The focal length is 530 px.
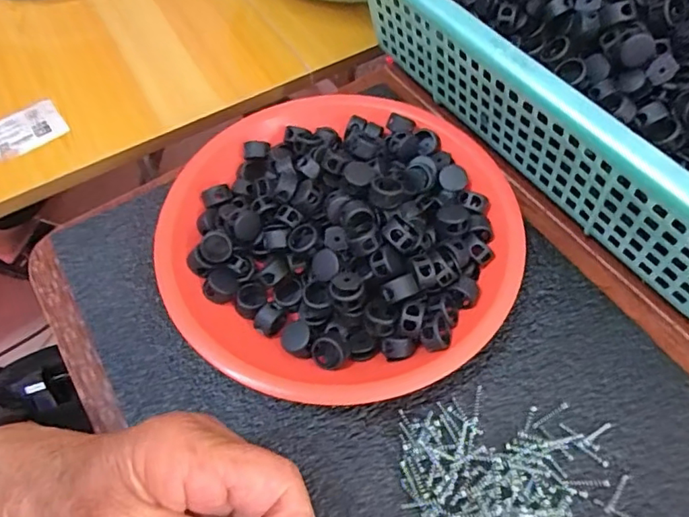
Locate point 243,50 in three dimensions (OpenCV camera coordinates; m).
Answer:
(-0.104, -0.214, 0.539)

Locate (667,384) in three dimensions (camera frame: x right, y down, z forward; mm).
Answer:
(163, 63, 270)

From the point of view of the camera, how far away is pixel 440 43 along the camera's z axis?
32.8 cm

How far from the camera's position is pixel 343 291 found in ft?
0.835

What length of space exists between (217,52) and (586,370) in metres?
0.463

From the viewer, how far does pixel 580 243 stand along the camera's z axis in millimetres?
327

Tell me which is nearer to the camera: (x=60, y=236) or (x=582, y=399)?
(x=582, y=399)

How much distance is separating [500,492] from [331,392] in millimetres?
87

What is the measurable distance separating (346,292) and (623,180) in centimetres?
14.7

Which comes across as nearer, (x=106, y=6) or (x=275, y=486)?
(x=275, y=486)

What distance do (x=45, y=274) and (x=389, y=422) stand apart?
0.721 ft

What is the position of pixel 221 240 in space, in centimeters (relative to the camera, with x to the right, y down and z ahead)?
(-6.7, -1.0, 28.6)

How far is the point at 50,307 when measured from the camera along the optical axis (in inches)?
12.17

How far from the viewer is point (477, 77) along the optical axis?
0.317 metres

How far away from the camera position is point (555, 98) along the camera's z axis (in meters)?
0.255

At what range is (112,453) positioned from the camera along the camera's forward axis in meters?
0.179

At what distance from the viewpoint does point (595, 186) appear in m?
0.285

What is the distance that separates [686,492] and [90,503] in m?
0.249

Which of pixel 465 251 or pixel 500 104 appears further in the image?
pixel 500 104

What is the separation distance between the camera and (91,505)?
0.569 ft

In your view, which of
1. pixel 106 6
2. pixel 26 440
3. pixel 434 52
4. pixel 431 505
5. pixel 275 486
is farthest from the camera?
pixel 106 6

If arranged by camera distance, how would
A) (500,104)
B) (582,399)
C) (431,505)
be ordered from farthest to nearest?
(500,104), (582,399), (431,505)

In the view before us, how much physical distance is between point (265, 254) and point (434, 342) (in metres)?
0.107
